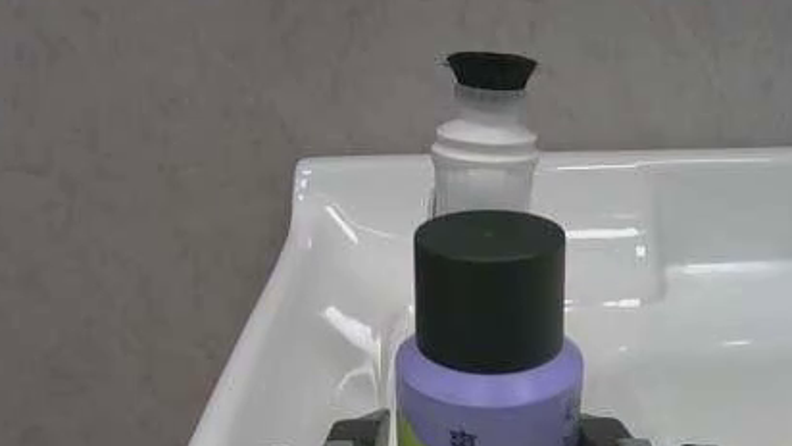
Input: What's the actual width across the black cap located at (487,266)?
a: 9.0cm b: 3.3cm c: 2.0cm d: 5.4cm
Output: b
